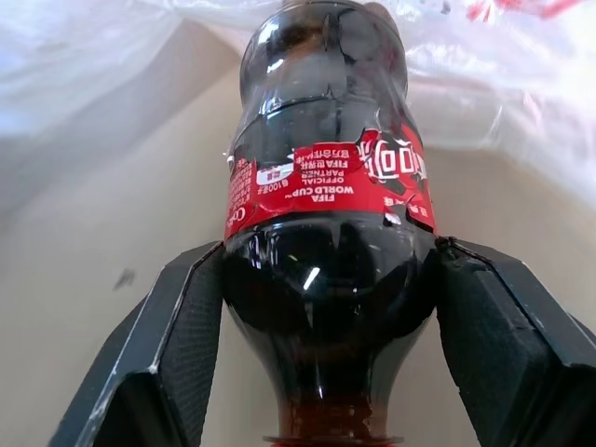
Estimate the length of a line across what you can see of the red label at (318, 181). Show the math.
Actual size ~ 5.1 cm
Edge pixels: (230, 185), (426, 177)
Size in pixels = sqrt((426 - 230)**2 + (185 - 177)**2) = 196 px
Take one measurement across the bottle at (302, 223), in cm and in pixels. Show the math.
Actual size ~ 5.1 cm
Edge pixels: (226, 222), (434, 225)
Size in pixels = sqrt((434 - 226)**2 + (225 - 222)**2) = 208 px
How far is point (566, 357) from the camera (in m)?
0.056
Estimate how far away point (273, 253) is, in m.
0.079
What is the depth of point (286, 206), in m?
0.083
